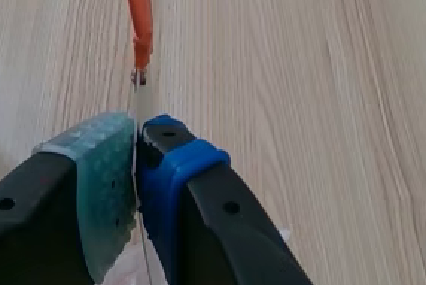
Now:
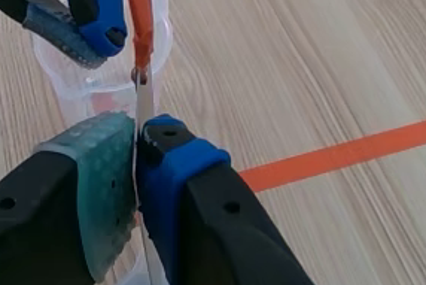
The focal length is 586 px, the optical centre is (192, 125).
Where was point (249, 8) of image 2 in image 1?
[392, 255]
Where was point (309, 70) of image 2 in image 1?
out of view
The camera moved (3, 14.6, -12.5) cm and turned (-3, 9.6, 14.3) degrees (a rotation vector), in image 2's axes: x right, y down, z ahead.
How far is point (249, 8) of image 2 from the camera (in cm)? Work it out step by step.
Same point in image 1: (392, 255)
Lens distortion: small
Without the rotation = (392, 255) rotated by (3, -9.6, -14.3) degrees = (308, 180)
Disparity in y = 180 − 8 = 172 px
Pixels from centre = 180 − 125 = 55 px
Depth = (focal length × move down − pixels from centre × move ahead) / disparity = (586 × 14.6 − 55 × (-12.5)) / 172 = (8555.6 − (-687.5)) / 172 = 9243.1 / 172 = 53.7 cm
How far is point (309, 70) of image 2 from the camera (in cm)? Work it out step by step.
Same point in image 1: out of view, so can't triangulate
Depth by eye ≈ 49.8 cm
